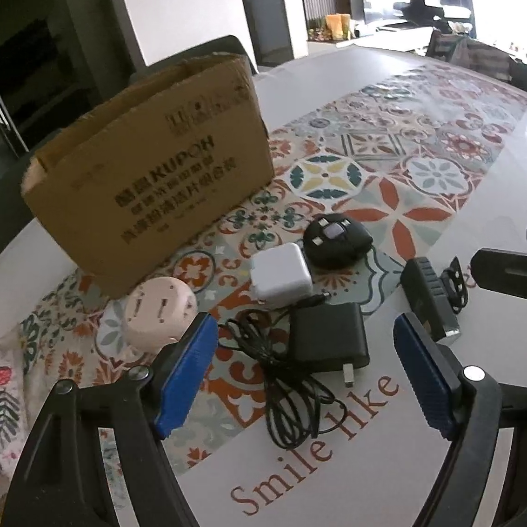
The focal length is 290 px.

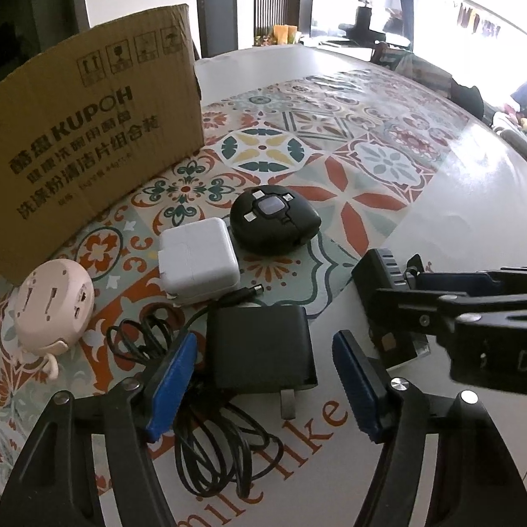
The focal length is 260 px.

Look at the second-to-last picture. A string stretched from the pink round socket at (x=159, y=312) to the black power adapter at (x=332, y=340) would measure 13.2 cm.
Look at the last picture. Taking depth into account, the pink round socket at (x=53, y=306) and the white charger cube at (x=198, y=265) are 9.5 cm apart.
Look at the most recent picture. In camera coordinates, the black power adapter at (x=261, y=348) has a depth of 11.3 cm.
